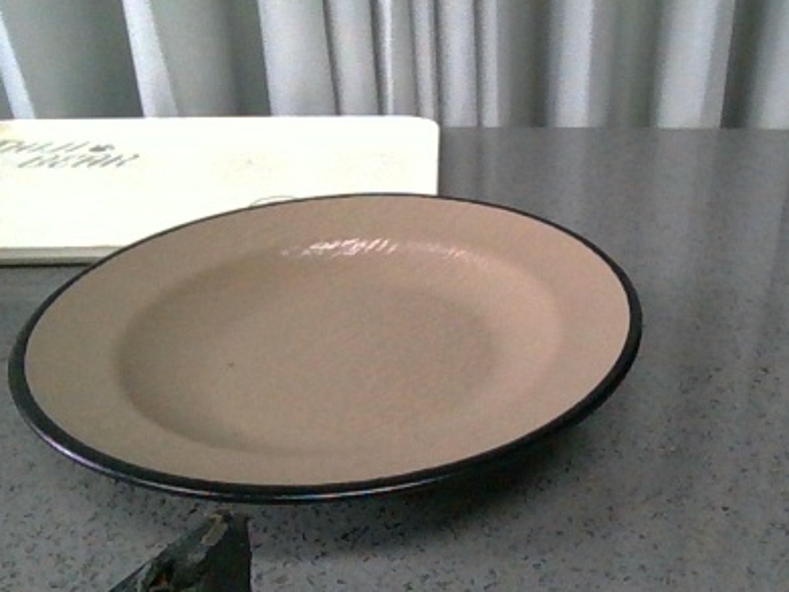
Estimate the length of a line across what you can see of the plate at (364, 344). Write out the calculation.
Real size ≈ 21.2 cm
Edges: (10, 383), (638, 313)
Size in pixels = √((638 − 10)² + (383 − 313)²) = 632 px
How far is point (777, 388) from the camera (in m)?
0.345
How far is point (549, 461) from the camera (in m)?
0.298
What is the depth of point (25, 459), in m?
0.298
